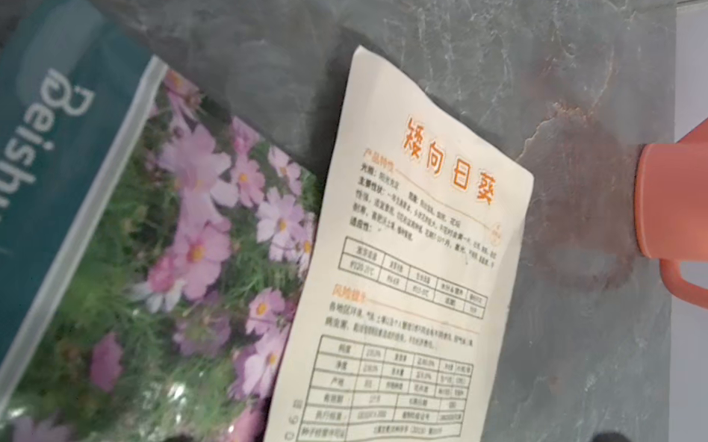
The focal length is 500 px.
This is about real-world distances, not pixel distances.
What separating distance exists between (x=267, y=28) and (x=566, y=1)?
225mm

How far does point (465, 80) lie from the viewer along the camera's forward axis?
0.210 m

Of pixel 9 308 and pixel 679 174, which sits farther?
pixel 679 174

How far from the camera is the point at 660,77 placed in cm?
45.9

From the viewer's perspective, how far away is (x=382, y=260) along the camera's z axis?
16.7cm

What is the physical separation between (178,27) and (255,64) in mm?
22

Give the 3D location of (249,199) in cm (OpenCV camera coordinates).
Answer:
(-2.5, -0.5, 12.7)

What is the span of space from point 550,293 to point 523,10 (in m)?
0.148

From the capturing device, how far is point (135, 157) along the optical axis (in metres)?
0.109

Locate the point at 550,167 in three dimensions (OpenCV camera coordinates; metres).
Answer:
(0.111, -0.029, 0.277)

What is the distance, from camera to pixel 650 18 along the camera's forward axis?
1.394ft

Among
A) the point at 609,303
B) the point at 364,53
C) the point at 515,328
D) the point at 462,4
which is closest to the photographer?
the point at 364,53

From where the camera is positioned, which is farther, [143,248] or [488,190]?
[488,190]

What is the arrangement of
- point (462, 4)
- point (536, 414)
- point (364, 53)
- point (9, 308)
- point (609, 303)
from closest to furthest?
point (9, 308)
point (364, 53)
point (462, 4)
point (536, 414)
point (609, 303)

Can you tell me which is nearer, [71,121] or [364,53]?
[71,121]

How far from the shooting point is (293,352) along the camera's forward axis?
0.141 meters

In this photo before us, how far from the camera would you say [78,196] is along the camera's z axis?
10.2cm

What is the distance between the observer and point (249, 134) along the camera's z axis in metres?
0.128

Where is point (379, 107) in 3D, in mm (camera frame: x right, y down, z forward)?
(9, -35, 161)

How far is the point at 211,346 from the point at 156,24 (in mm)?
72

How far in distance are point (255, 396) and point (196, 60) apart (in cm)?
8.1

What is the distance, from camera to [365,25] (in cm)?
16.4

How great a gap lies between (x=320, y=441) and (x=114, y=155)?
0.309ft
